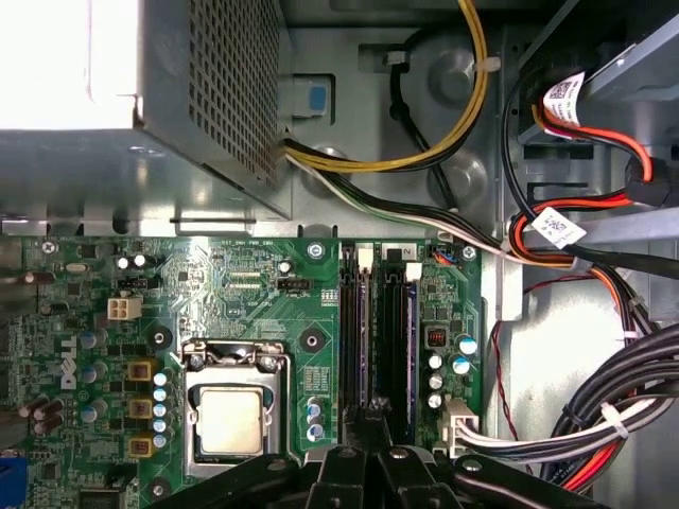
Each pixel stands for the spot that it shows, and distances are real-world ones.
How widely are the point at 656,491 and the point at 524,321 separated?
0.111m

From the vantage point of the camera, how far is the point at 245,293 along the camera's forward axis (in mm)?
203

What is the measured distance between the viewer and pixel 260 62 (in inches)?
5.54

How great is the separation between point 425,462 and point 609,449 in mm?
85

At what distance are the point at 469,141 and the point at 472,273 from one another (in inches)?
2.61

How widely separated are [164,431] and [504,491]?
0.166 metres

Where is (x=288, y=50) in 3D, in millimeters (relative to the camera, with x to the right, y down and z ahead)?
(-24, -100, 199)

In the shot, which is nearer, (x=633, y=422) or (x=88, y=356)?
(x=633, y=422)

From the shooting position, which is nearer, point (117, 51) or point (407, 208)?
point (117, 51)

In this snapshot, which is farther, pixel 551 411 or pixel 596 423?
pixel 551 411

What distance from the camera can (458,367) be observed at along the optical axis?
0.630ft

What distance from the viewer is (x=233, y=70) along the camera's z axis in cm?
11.0

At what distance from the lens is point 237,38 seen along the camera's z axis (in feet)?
0.371

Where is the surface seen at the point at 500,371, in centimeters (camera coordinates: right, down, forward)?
(7.9, 5.4, 20.3)

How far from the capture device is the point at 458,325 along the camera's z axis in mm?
198

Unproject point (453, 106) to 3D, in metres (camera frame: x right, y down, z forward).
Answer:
(0.058, -0.077, 0.210)

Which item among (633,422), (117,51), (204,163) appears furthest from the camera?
(633,422)

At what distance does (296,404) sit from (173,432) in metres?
0.061

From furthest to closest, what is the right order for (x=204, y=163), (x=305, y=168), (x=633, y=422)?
(x=305, y=168)
(x=633, y=422)
(x=204, y=163)

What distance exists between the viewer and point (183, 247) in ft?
0.673

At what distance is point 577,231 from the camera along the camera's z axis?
0.122 m

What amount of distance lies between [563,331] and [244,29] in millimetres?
198

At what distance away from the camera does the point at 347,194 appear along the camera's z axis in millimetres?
194
